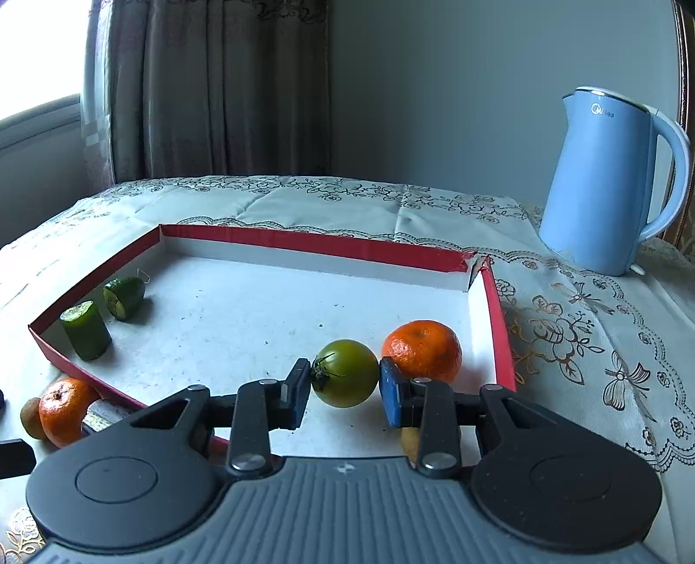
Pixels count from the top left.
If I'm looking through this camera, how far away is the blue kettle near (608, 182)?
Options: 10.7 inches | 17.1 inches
10.7 inches
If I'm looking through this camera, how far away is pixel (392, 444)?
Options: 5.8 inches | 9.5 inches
5.8 inches
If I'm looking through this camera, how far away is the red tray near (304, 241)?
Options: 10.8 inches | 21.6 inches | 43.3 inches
10.8 inches
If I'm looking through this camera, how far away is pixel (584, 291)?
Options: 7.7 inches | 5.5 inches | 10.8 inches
10.8 inches
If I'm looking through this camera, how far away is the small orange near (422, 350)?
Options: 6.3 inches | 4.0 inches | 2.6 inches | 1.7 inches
6.3 inches
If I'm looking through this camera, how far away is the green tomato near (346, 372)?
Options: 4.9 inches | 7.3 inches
4.9 inches
